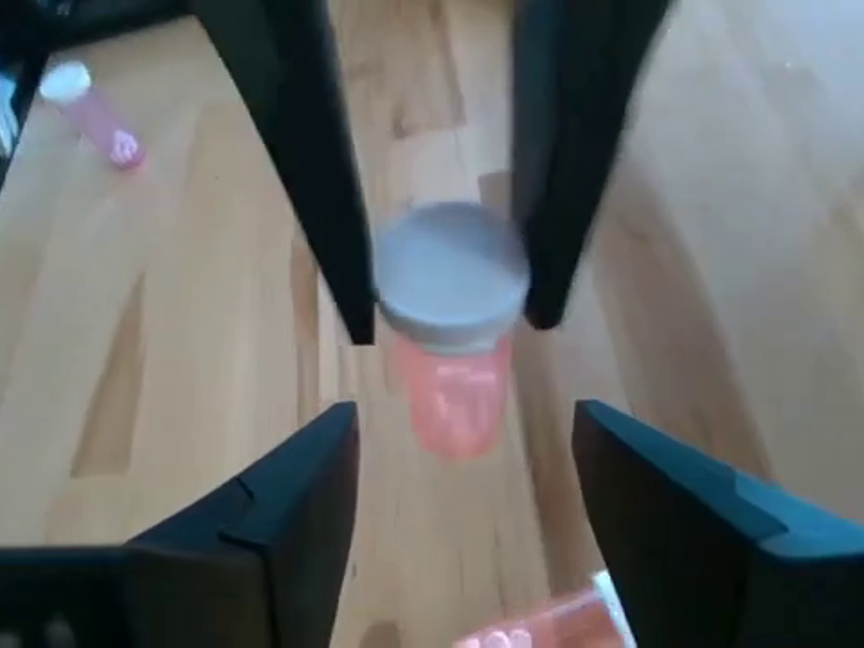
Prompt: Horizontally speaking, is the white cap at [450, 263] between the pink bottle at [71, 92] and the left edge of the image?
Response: no

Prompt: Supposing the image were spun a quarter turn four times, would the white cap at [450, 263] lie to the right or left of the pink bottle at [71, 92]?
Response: right

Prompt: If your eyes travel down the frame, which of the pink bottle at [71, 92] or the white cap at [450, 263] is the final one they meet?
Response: the white cap

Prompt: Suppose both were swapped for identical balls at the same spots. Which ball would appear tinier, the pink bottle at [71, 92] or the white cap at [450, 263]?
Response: the pink bottle

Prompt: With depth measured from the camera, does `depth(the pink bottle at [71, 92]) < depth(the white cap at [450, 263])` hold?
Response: no

